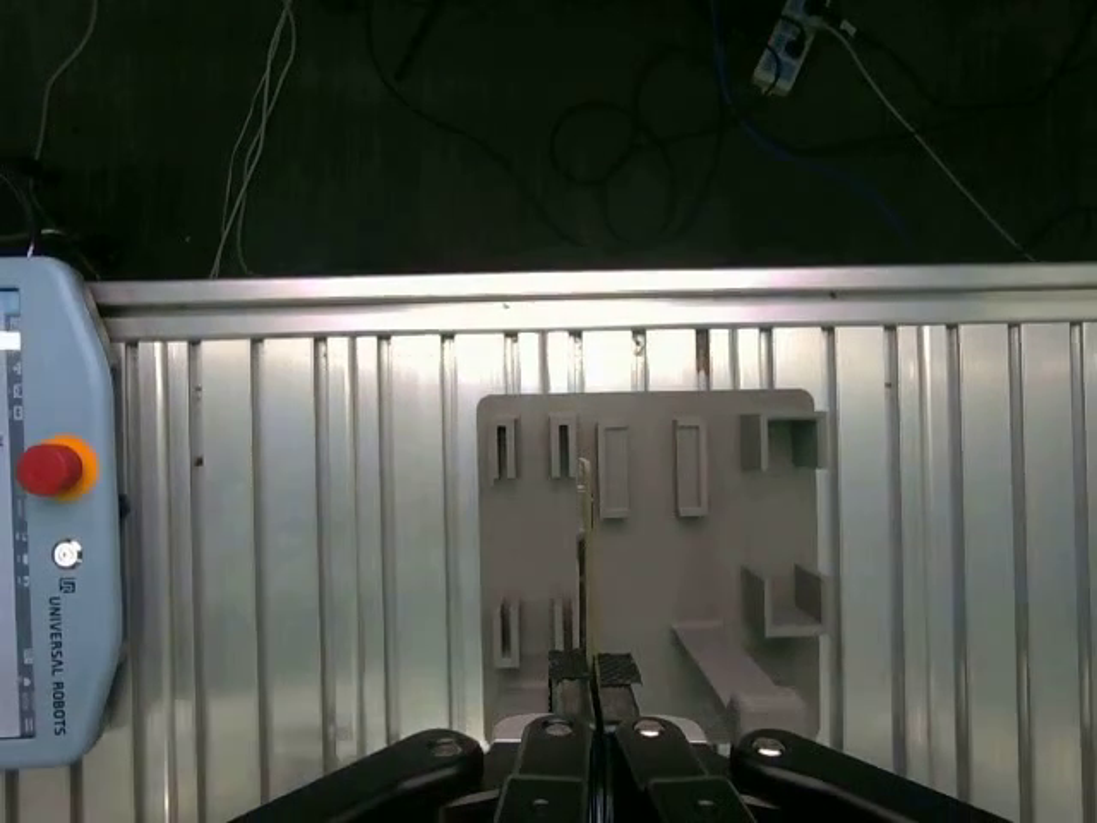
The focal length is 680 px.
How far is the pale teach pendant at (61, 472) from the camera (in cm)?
39.4
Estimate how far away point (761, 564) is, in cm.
41.5
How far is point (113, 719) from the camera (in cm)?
42.1
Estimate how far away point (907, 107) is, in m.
1.256
